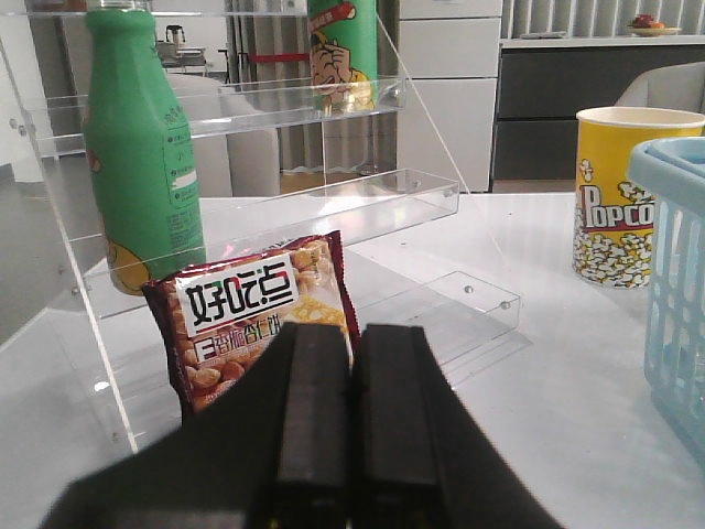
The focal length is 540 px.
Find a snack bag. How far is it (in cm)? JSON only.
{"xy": [218, 313], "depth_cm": 34.1}
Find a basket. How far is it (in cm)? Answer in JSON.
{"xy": [666, 165], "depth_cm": 32.4}
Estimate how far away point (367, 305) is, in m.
0.56
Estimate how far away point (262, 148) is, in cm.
161.7
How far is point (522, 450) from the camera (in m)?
0.36
